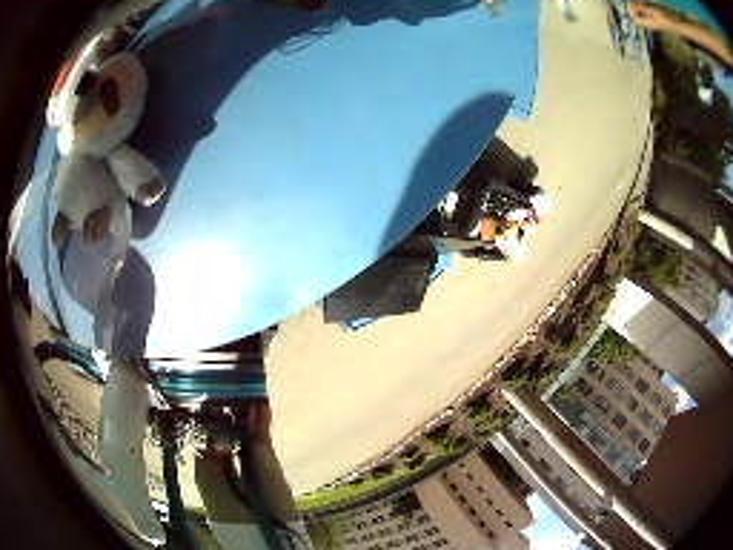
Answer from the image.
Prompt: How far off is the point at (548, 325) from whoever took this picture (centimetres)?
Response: 338.2 cm.

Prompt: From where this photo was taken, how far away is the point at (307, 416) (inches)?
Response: I'd say 77.2 in.

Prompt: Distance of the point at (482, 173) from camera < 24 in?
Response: No

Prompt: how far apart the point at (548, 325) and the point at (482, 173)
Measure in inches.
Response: It's about 161.8 in.

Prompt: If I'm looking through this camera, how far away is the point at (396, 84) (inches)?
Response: It's roughly 5.8 in from the lens.

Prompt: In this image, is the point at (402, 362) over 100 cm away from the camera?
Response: Yes

